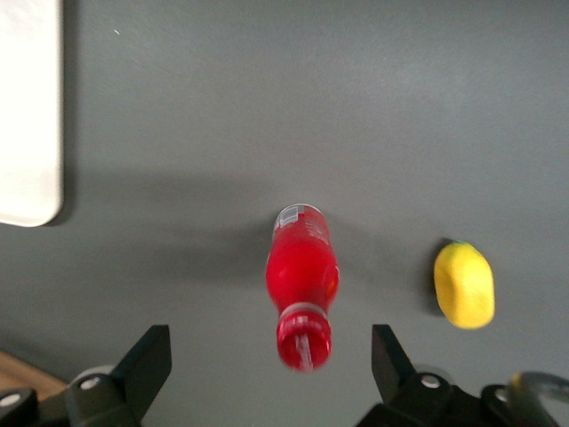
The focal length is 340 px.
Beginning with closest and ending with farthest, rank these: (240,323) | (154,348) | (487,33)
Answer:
(154,348), (487,33), (240,323)

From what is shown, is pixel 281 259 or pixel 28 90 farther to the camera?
pixel 28 90

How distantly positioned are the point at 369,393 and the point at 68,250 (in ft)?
1.185

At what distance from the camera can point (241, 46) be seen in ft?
0.962

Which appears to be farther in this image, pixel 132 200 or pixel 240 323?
pixel 240 323

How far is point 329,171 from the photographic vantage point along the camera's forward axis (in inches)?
12.66

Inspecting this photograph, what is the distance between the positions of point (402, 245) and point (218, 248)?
18.4 cm

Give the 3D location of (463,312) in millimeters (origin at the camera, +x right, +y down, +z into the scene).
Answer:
(162, 92, 315)

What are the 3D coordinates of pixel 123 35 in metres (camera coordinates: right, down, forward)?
(-0.142, -0.153, 0.291)

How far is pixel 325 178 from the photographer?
1.061 ft

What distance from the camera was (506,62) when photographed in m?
0.296

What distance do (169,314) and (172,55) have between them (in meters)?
0.255

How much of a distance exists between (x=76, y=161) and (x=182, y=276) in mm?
149

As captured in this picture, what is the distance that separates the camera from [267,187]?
32.6cm

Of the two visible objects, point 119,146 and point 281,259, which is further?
point 119,146

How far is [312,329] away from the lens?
6.45 inches

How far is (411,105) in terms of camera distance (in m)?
0.306

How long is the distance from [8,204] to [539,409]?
41.4 centimetres

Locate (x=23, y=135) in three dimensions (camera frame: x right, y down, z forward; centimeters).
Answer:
(-24.1, -7.1, 30.9)

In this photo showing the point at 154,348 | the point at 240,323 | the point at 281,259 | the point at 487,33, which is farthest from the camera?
the point at 240,323

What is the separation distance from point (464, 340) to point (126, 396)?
370mm

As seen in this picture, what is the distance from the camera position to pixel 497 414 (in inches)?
3.29

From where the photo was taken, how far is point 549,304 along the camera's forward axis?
36.0 centimetres
